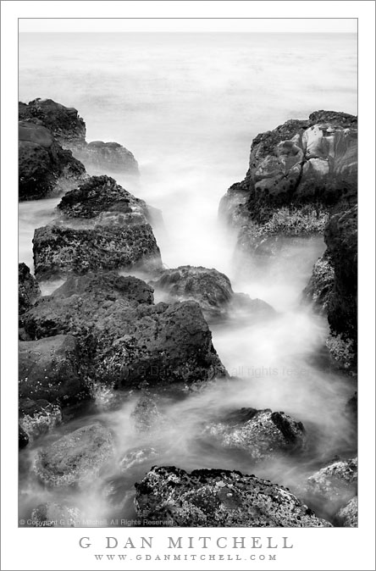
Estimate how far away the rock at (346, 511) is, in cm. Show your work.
Endpoints: (356, 495), (356, 527)
Real size ≈ 25.7 cm
Size in pixels = 527 - 495 = 32 px
Focal length ≈ 790 px
Depth = focal length × real size / size in pixels = 790 × 25.7 / 32 = 634.5 cm
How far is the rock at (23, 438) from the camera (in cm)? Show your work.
Endpoints: (19, 424), (19, 450)
Real size ≈ 23.4 cm
Size in pixels = 450 - 424 = 26 px
Depth = focal length × real size / size in pixels = 790 × 23.4 / 26 = 711.0 cm
